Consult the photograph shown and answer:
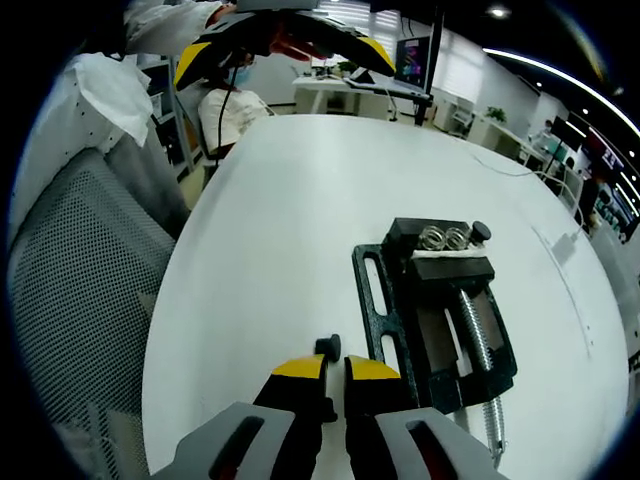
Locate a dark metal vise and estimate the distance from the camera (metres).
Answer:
(441, 329), 0.124 metres

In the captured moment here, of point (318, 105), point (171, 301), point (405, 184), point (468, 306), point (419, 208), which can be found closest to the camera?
point (468, 306)

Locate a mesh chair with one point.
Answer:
(79, 291)

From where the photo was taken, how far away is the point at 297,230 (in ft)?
0.67

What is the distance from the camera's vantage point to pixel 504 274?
7.56 inches

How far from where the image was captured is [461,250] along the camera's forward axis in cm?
14.0

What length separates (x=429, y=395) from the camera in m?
0.10

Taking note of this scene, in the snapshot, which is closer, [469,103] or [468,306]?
[468,306]

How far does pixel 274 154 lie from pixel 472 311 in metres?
0.34

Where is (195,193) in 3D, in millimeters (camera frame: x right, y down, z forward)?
(-1052, -485, 1380)

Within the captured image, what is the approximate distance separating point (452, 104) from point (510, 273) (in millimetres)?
4433

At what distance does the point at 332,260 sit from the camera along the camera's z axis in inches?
7.31

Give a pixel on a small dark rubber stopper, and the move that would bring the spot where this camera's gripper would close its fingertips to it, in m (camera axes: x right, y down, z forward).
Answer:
(328, 345), offset (-0.005, -0.003, 0.004)

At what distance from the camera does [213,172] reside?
68.4 centimetres

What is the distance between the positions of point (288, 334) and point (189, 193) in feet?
5.68

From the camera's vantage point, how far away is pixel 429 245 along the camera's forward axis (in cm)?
14.0

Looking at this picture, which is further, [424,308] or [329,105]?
[329,105]

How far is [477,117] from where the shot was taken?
2.38 metres

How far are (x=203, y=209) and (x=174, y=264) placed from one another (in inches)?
3.19

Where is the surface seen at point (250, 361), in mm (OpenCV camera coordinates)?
(-54, 72, 125)
